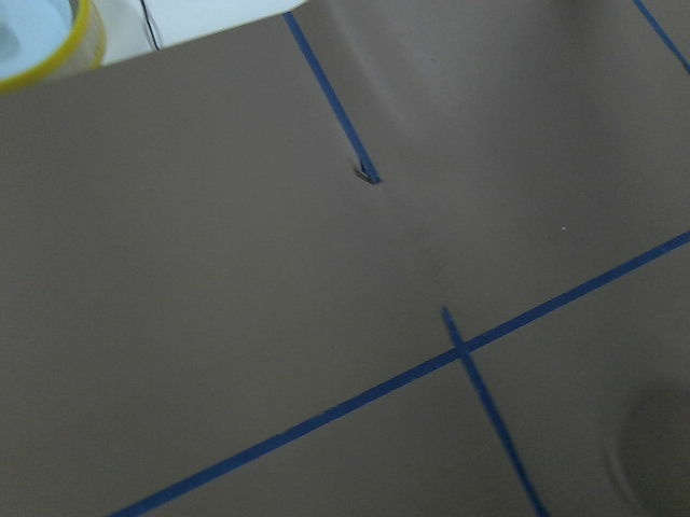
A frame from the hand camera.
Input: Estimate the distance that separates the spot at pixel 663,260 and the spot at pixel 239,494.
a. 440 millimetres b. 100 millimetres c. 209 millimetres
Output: a
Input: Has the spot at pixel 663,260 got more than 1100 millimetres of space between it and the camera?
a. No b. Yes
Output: a
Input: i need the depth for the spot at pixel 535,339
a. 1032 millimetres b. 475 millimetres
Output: b
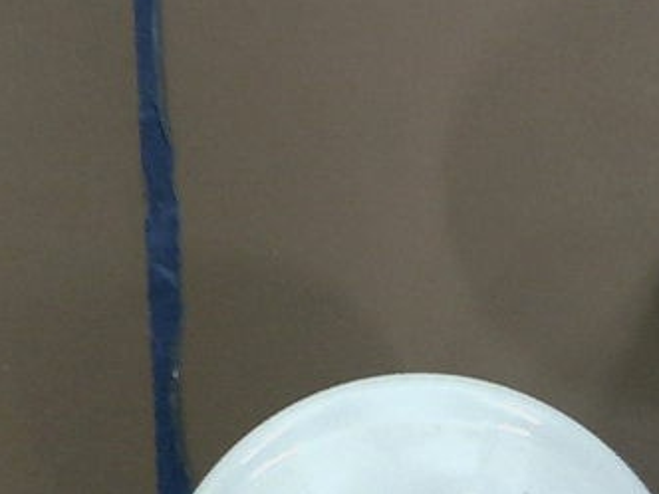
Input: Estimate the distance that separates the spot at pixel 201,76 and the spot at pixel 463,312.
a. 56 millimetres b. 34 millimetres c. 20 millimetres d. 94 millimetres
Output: d
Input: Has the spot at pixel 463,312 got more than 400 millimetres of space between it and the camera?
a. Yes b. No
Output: b
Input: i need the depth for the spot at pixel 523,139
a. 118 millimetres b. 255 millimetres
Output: b
